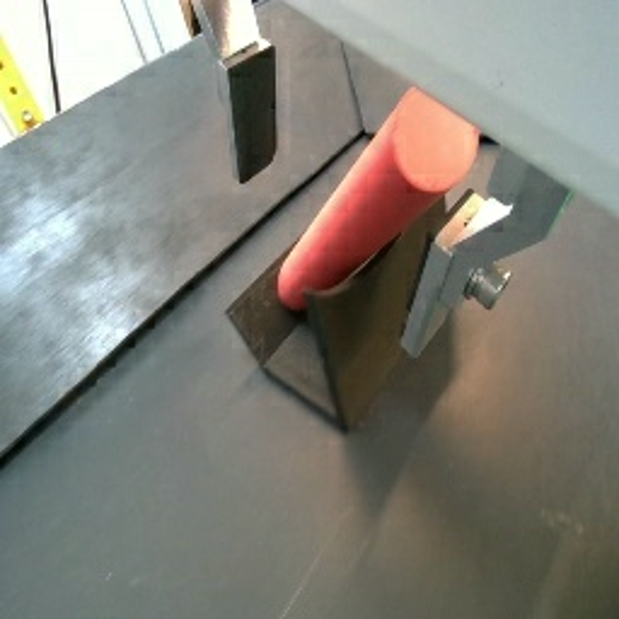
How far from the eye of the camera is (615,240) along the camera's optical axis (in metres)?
0.244

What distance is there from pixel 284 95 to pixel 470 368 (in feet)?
1.232

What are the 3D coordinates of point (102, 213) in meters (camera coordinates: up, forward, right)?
(0.073, 0.373, -0.198)

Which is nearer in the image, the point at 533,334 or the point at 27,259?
the point at 533,334

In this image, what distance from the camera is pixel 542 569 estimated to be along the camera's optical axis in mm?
147

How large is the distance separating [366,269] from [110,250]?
10.86 inches

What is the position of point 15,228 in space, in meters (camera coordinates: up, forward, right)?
(0.058, 0.346, -0.265)

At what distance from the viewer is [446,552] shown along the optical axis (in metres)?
0.162

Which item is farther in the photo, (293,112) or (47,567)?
(293,112)

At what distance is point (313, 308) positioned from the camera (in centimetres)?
18.1

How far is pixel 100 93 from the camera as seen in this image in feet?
1.347

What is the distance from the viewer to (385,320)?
22.1 centimetres

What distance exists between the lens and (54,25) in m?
0.459

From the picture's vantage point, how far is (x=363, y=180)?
168mm

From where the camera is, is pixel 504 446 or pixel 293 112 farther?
pixel 293 112

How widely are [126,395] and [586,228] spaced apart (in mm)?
356

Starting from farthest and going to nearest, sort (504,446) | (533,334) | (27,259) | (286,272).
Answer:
(27,259) → (286,272) → (533,334) → (504,446)

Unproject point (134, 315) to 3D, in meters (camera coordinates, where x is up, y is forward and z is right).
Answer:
(-0.002, 0.355, -0.158)

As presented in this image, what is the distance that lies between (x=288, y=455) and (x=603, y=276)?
207 mm

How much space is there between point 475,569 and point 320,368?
12.1 centimetres

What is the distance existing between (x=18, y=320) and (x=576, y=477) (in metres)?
0.404

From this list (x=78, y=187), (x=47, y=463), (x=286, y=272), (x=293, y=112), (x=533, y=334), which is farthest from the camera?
(x=293, y=112)

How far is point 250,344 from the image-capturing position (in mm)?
266
